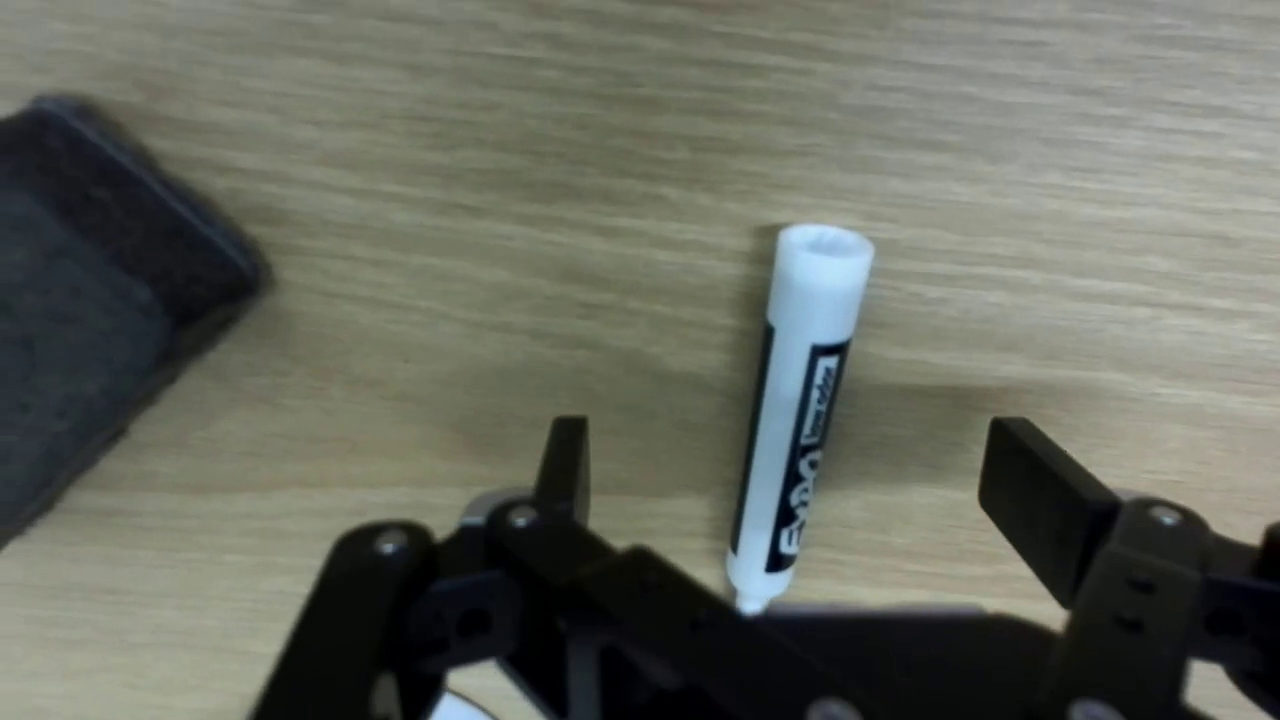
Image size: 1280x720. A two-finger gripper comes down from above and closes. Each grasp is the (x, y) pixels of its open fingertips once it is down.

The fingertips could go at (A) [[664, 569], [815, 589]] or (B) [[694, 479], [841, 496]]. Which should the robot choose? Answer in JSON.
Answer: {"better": "B", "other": "off_balance"}

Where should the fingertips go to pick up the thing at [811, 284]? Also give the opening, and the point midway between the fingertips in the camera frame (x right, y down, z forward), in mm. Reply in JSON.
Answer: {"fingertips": [[694, 420], [866, 436]], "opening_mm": 39, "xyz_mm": [31, 15, 168]}

